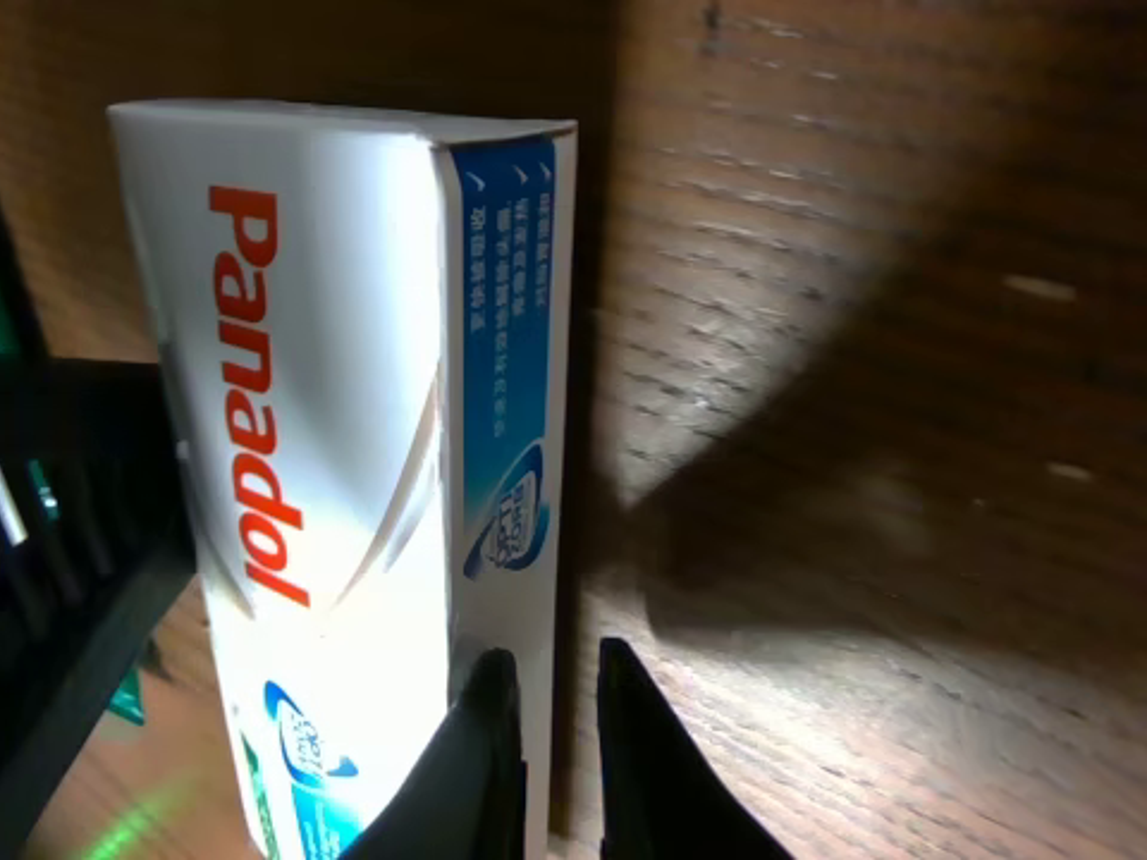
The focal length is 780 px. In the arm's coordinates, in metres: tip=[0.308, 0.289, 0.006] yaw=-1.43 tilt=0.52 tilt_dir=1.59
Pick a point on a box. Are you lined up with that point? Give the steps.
Box: at (352, 235)
Where the gripper would land: (592, 638)
Error right in the image ≈ -0.012 m
Error up in the image ≈ 0.057 m
Image right, in the arm's axes = (cos(yaw), sin(yaw)) = (cos(-1.43), sin(-1.43)) = (0.140, -0.990)
Image up, in the arm's axes = (-sin(yaw), cos(yaw)) = (0.990, 0.140)
Move = error right · image right + error up · image up = -0.012 · (0.140, -0.990) + 0.057 · (0.990, 0.140) = (0.055, 0.020) m
Target = tip + move = (0.308, 0.289) + (0.055, 0.020) = (0.363, 0.309) m
Length of the move = √(0.055² + 0.020²) = 0.059 m
Lined up (within 0.02 m)? 0.059 ≥ 0.02, so no
